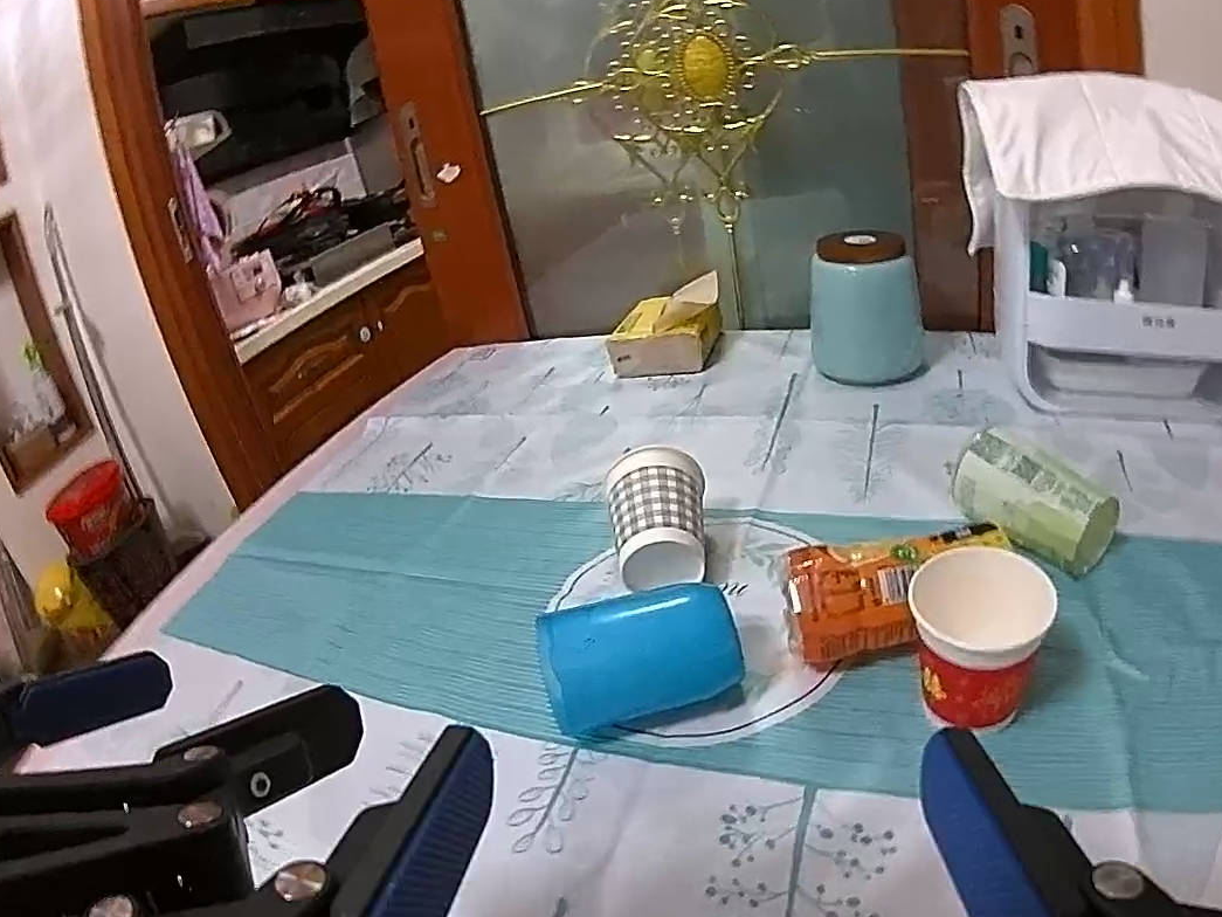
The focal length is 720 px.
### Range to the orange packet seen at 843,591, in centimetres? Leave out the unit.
35.8

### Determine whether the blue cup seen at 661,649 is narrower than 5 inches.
yes

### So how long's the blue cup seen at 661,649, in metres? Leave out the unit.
0.100

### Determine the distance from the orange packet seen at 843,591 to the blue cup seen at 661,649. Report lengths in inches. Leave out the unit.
3.8

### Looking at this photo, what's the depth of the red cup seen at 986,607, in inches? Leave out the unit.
12.4

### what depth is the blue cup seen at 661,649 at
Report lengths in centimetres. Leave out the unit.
35.7

